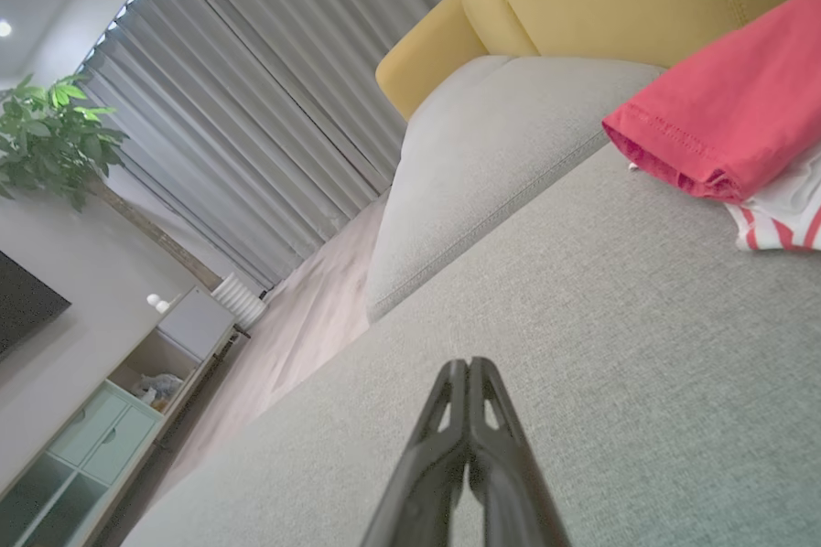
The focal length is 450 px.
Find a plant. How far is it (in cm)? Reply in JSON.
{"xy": [58, 146], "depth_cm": 257.8}
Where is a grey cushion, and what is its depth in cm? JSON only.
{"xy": [469, 192], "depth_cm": 64.7}
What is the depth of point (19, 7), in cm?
253.7
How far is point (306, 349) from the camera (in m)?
1.997
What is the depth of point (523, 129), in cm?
66.5
